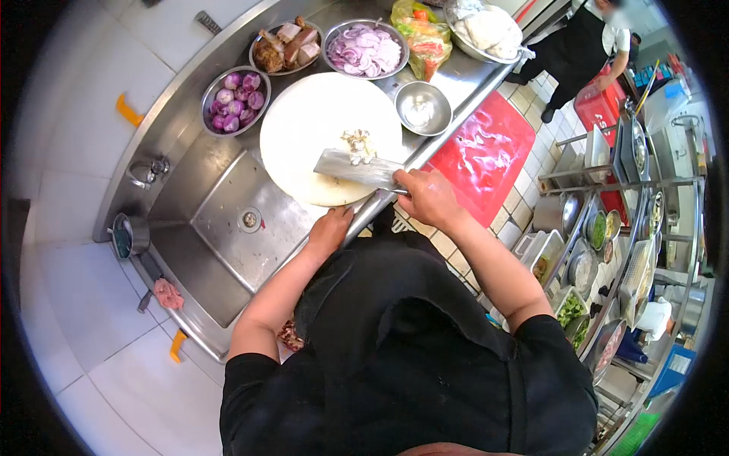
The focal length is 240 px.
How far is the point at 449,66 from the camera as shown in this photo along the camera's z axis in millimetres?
675

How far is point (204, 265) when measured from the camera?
95.1cm

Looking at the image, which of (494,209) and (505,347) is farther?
(494,209)

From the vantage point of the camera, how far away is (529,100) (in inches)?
61.67

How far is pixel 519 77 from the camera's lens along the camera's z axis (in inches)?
60.29

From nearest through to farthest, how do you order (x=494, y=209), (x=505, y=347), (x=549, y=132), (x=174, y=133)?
(x=505, y=347) < (x=174, y=133) < (x=494, y=209) < (x=549, y=132)

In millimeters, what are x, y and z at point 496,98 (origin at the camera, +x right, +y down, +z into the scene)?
(679, -611, 968)

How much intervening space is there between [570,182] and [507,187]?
107.2 centimetres

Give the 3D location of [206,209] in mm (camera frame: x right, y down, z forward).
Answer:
(-764, -29, 938)

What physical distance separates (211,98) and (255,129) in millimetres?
199

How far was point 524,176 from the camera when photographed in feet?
5.291

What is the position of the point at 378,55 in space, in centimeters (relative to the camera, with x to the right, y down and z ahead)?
(3.8, -45.1, 54.9)

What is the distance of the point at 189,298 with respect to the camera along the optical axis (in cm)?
62.4

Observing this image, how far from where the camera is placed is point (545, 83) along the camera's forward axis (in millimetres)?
1580

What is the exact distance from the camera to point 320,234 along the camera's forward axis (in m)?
0.535

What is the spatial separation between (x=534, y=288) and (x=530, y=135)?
3.395ft

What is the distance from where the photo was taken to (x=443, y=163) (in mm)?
953

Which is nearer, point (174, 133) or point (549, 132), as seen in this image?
point (174, 133)

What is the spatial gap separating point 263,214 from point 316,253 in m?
0.584

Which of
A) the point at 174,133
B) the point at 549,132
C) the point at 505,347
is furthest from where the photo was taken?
the point at 549,132

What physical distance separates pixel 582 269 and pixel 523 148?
816mm

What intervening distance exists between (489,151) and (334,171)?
802mm
